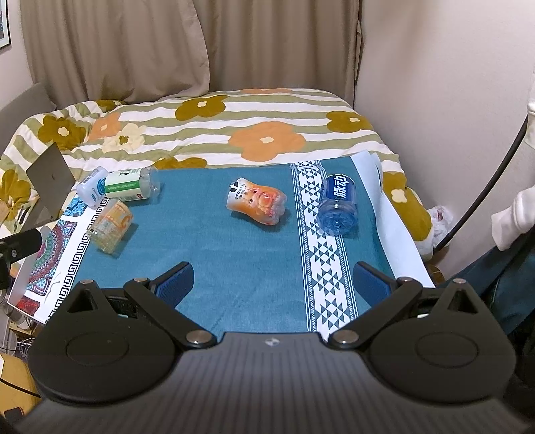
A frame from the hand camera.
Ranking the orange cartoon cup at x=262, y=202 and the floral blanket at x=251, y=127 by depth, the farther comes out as the floral blanket.
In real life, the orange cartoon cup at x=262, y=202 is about 94mm long.
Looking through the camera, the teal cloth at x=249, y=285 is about 338mm away.
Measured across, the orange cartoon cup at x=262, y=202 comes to 52mm.
